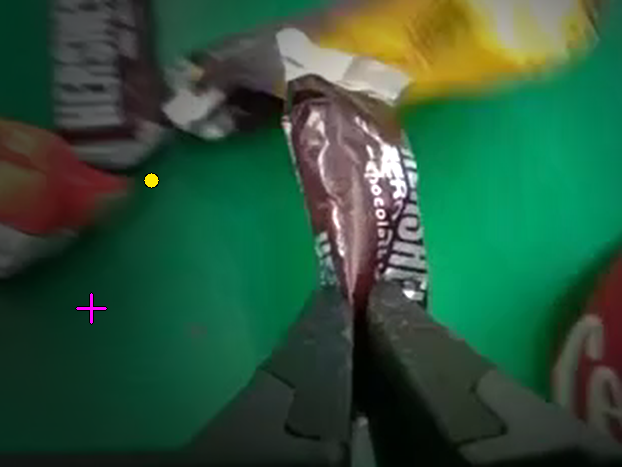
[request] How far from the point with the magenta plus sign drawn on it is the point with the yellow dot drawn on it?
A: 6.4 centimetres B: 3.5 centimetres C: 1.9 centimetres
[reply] B
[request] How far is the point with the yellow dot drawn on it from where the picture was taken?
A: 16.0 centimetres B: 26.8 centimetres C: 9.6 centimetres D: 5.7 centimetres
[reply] A
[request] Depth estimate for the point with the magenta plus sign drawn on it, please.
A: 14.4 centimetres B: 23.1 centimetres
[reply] A
